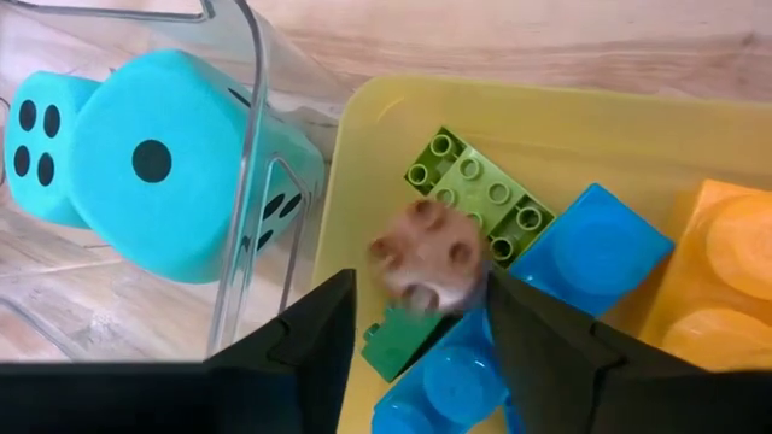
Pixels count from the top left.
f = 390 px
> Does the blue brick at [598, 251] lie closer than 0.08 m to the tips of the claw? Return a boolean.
true
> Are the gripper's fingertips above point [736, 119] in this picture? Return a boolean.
False.
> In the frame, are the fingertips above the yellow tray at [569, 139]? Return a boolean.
False.
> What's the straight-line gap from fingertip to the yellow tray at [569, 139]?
Close to 94 mm.
